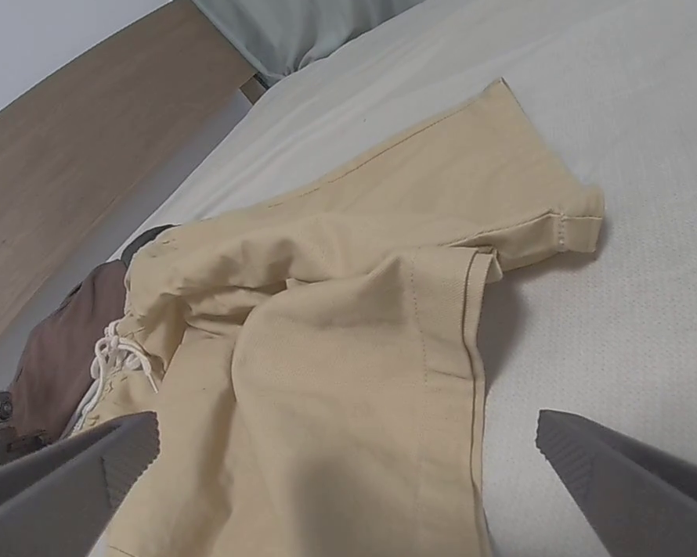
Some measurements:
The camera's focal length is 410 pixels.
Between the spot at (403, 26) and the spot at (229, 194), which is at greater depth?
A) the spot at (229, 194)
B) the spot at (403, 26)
B
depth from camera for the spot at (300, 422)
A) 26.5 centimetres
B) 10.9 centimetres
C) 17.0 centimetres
C
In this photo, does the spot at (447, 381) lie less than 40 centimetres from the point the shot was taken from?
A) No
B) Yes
B
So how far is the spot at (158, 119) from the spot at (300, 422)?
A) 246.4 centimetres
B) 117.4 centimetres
B
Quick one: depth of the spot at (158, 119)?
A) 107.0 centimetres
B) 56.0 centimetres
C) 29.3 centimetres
A
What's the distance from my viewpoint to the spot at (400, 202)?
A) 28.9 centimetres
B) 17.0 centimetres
A
